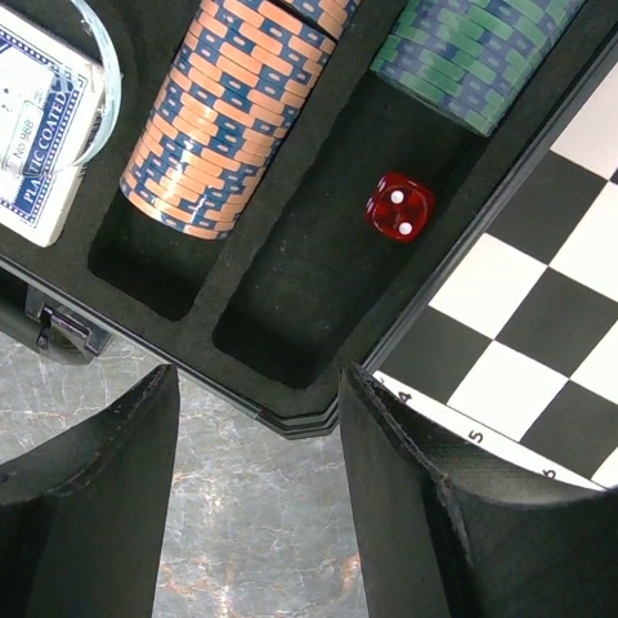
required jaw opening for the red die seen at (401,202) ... 0.020 m
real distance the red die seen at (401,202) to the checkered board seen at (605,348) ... 0.119 m
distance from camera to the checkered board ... 0.229 m
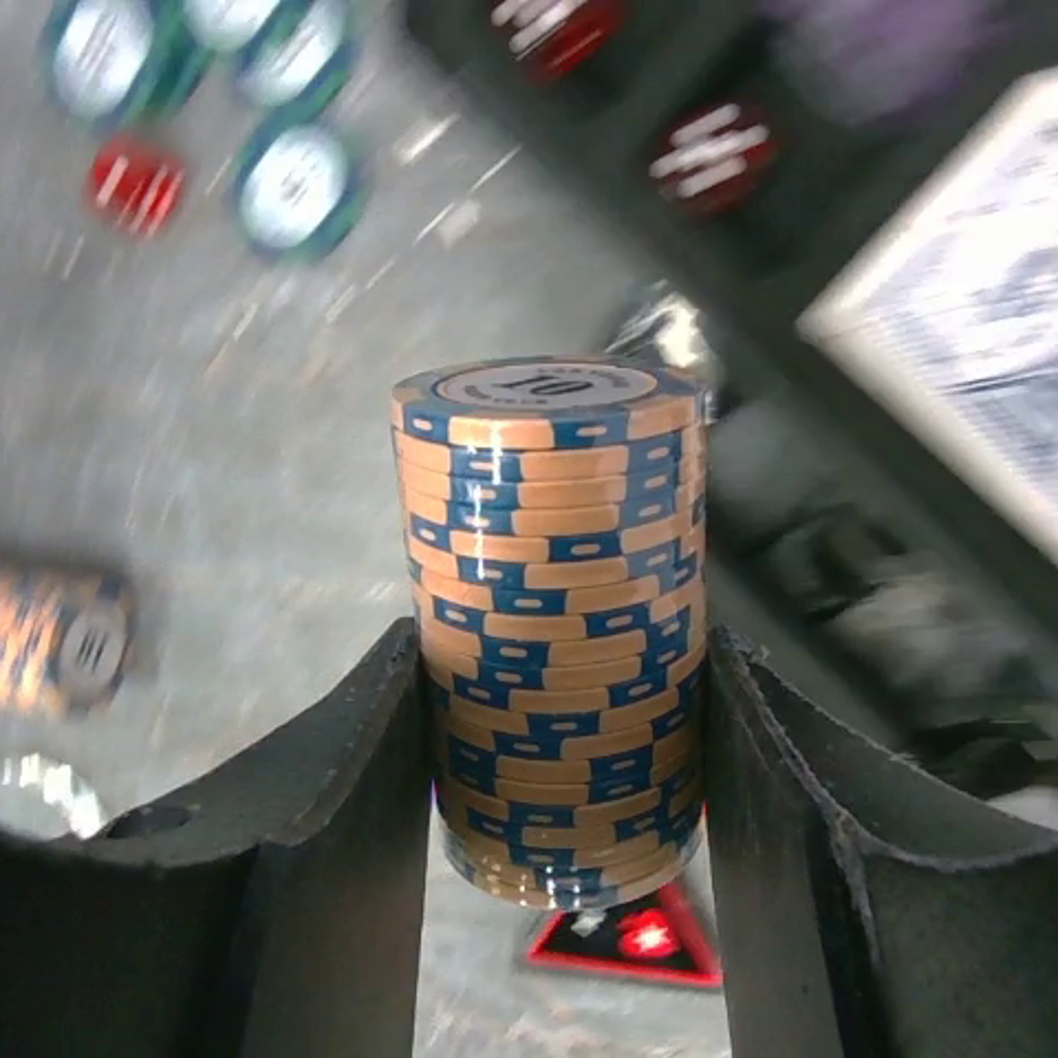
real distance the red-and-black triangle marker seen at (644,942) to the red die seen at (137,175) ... 0.273 m
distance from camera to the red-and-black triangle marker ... 0.281 m
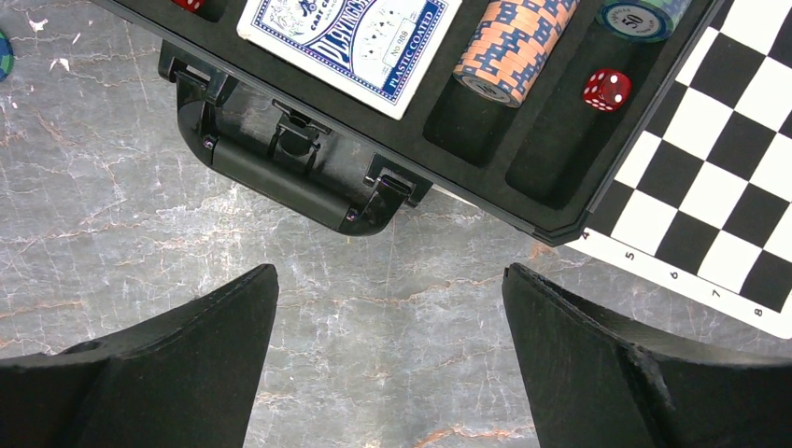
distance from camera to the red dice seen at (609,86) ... 0.220 m
